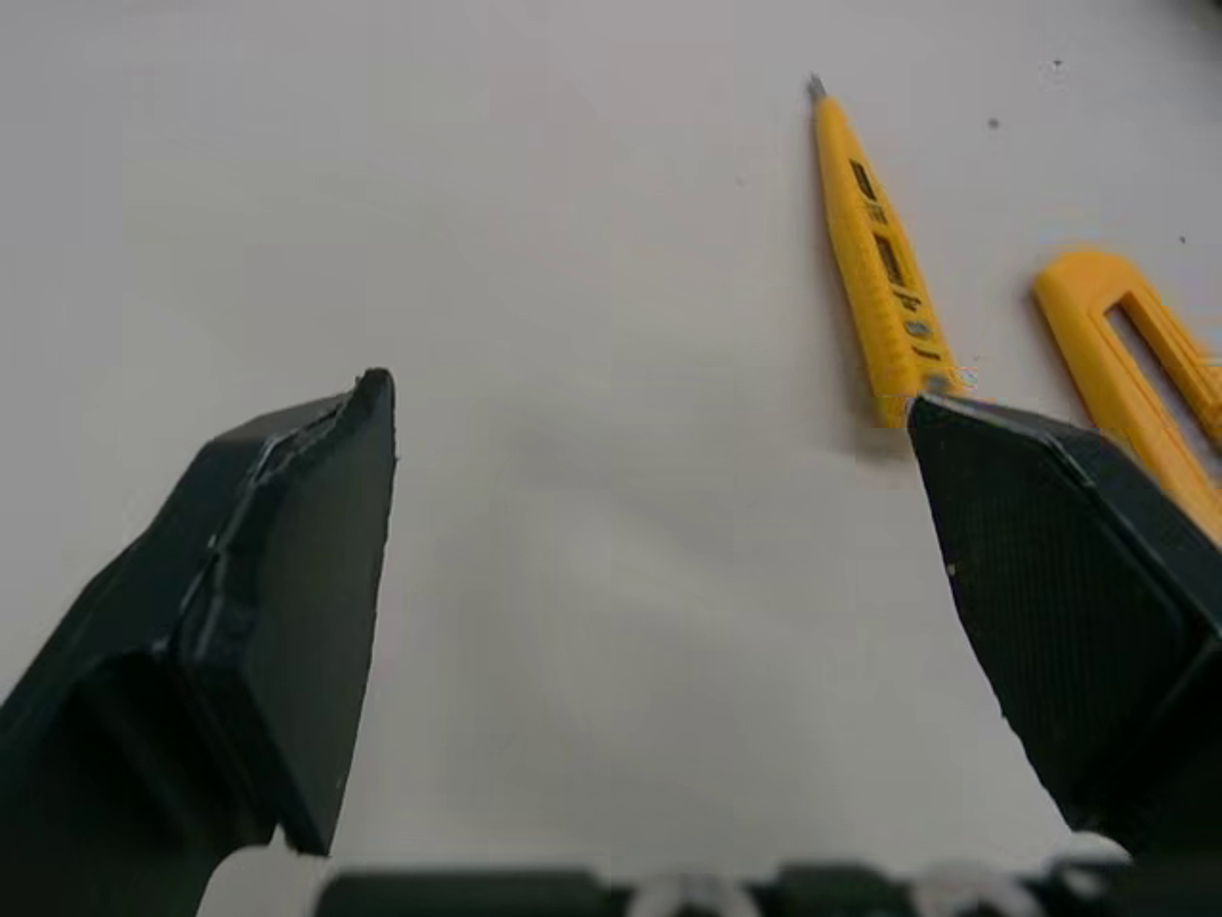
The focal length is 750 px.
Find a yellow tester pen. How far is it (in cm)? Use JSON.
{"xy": [905, 348], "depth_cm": 18.4}
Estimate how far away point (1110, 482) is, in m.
0.07
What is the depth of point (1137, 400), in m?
0.18
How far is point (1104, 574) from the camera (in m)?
0.06
